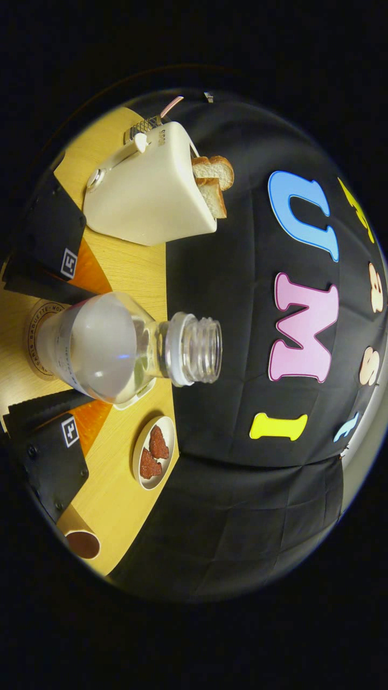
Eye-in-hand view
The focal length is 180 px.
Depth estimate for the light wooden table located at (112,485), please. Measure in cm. approx. 23.2 centimetres
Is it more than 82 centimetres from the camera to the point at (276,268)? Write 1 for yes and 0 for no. 0
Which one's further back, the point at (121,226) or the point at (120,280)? the point at (120,280)
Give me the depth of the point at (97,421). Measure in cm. approx. 10.0 centimetres
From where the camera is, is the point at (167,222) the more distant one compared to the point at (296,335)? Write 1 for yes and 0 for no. 0
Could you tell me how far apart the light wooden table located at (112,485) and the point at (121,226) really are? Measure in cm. approx. 43.0 centimetres
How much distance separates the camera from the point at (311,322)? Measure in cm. approx. 40.7 centimetres
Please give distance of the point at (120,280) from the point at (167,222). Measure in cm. approx. 12.9 centimetres
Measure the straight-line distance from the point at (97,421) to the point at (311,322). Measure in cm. approx. 60.9 centimetres
